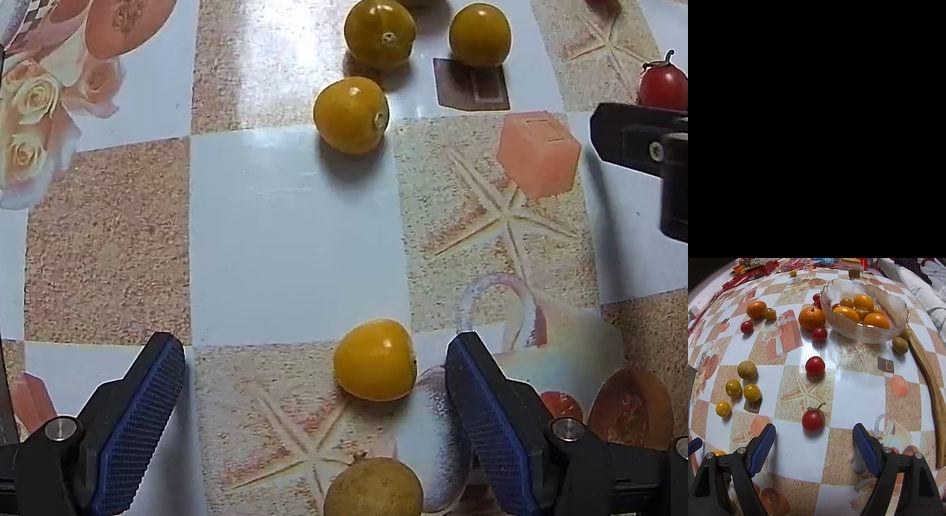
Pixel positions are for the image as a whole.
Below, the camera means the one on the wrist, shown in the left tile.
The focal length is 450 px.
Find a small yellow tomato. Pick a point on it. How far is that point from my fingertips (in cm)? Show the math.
Where the fingertips would meet: at (314, 337), depth ~ 13.1 cm
Small yellow tomato: at (375, 358), depth ~ 10.6 cm
Ahead = object depth - fingertip depth = 10.6 - 13.1 = -2.5 cm
Right of the fingertips ~ 1.5 cm
Down from the fingertips ~ -0.1 cm
Distance = sqrt(ahead**2 + right**2 + down**2) = sqrt((-2.5)**2 + 1.5**2 + (-0.1)**2) = 2.9 cm
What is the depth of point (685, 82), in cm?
11.9
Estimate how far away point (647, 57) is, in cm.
14.1
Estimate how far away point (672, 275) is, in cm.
12.1
